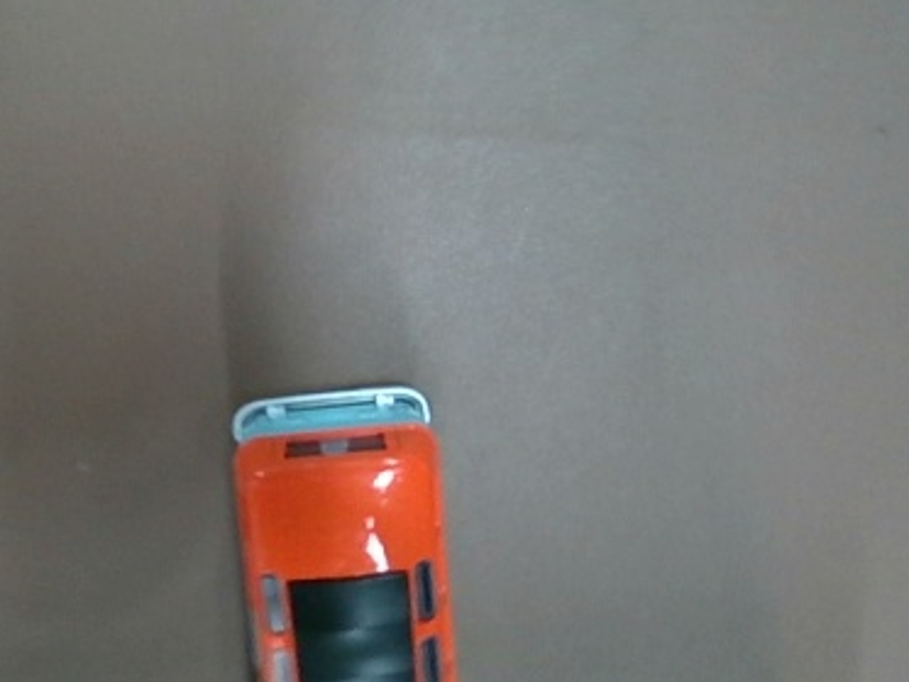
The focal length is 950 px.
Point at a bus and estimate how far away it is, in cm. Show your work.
Location: (353, 641)
Opposite edges: (252, 647), (450, 631)
Apparent span = √((450 − 252)² + (647 − 631)²) = 199 px
Real span ≈ 4.6 cm
Depth = focal length × real span / apparent span = 950 × 4.6 / 199 = 22.0 cm
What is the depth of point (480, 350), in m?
0.25
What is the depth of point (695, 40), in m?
0.23
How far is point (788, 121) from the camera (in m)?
0.24
